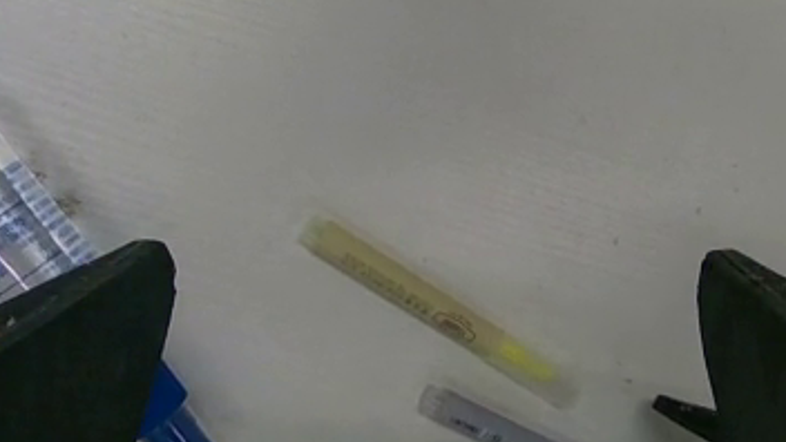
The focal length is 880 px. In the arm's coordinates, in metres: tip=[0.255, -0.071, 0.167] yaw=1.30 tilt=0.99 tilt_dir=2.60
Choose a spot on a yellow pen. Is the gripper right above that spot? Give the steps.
Yellow pen: at (329, 239)
Spot straight below the gripper: (274, 234)
Offset right in the image ≈ 0.018 m
Offset up in the image ≈ -0.002 m
Image right, in the arm's axes = (cos(yaw), sin(yaw)) = (cos(1.30), sin(1.30)) = (0.267, 0.964)
Image up, in the arm's axes = (-sin(yaw), cos(yaw)) = (-0.964, 0.267)
Move = offset right × image right + offset up × image up = 0.018 × (0.267, 0.964) + (-0.002) × (-0.964, 0.267) = (0.007, 0.017) m
Target = tip + move = (0.255, -0.071) + (0.007, 0.017) = (0.262, -0.054) m
Length of the move = √(0.007² + 0.017²) = 0.018 m
Lined up (within 0.02 m)? 0.018 < 0.02, so yes
